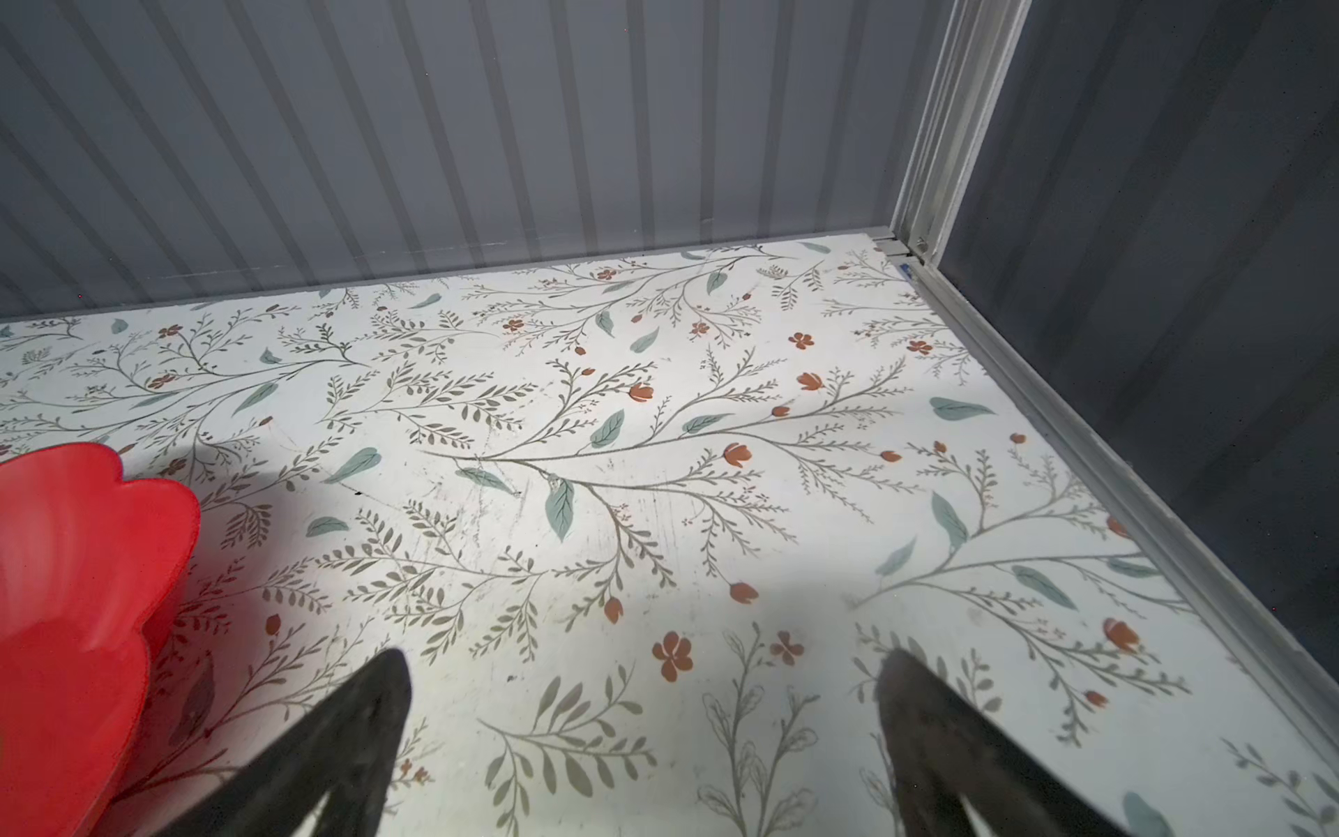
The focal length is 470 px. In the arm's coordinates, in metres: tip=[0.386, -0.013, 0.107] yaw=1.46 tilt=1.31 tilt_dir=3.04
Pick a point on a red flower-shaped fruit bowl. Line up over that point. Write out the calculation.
Red flower-shaped fruit bowl: at (95, 536)
Going straight down, the gripper lands at: (656, 796)
Gap right in the image ≈ -0.259 m
Gap up in the image ≈ 0.091 m
Image right, in the arm's axes = (cos(yaw), sin(yaw)) = (cos(1.46), sin(1.46)) = (0.111, 0.994)
Image up, in the arm's axes = (-sin(yaw), cos(yaw)) = (-0.994, 0.111)
Move = gap right × image right + gap up × image up = -0.259 × (0.111, 0.994) + 0.091 × (-0.994, 0.111) = (-0.119, -0.247) m
Goal = tip + move = (0.386, -0.013) + (-0.119, -0.247) = (0.267, -0.260) m
Length of the move = √((-0.119)² + (-0.247)²) = 0.274 m
Lined up to begin with (within 0.02 m)? 0.274 ≥ 0.02, so no
